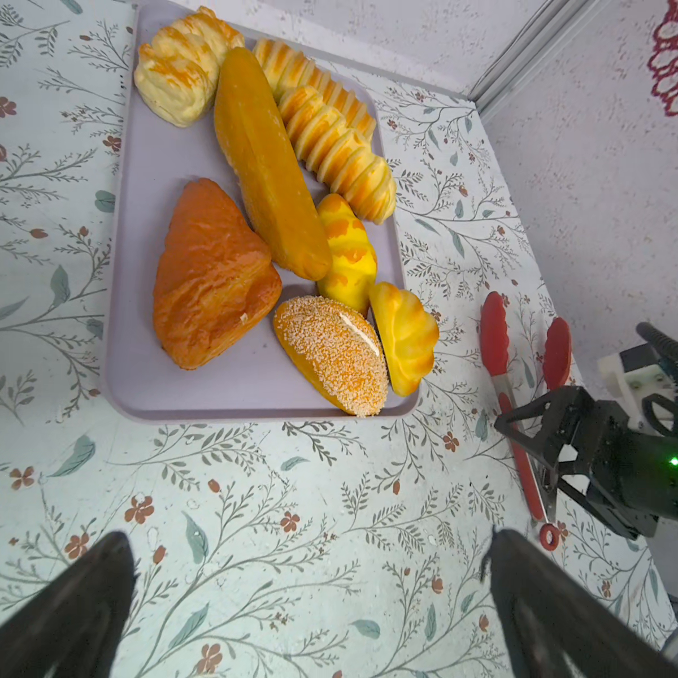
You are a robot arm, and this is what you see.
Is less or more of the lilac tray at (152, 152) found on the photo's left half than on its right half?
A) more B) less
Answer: A) more
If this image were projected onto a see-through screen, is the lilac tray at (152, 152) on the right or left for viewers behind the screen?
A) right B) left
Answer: A) right
